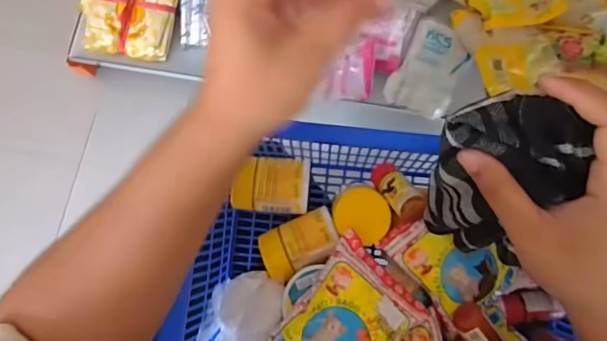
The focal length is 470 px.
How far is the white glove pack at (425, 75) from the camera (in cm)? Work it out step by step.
Edge pixels: (445, 24), (411, 112)
Physical size: about 16.1 cm
Apparent size = sqrt((445 - 411)^2 + (112 - 24)^2) = 94 px
Distance from the camera = focal length * physical size / apparent size = 470 * 16.1 / 94 = 80.5 cm
